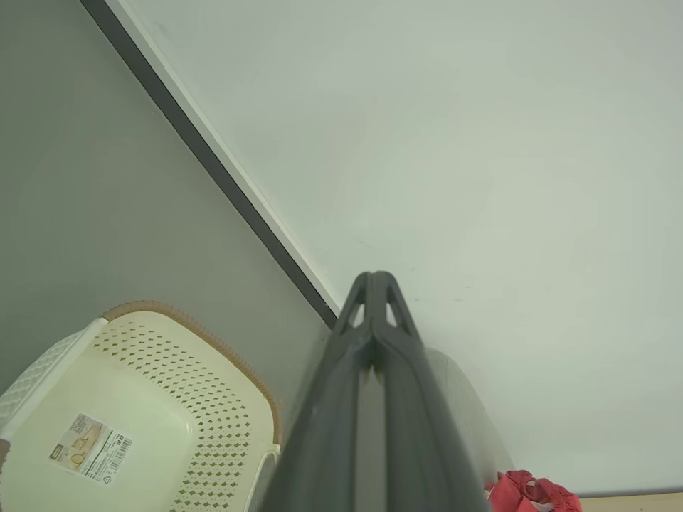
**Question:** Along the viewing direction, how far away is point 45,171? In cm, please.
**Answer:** 45.9 cm.

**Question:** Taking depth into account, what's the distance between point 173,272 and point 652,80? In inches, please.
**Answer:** Just about 30.9 in.

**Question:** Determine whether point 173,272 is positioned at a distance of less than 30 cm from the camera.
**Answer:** No.

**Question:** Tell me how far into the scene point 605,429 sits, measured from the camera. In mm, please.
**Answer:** Approximately 967 mm.

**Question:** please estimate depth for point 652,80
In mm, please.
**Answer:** Estimated at 435 mm.

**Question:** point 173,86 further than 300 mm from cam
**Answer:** Yes.

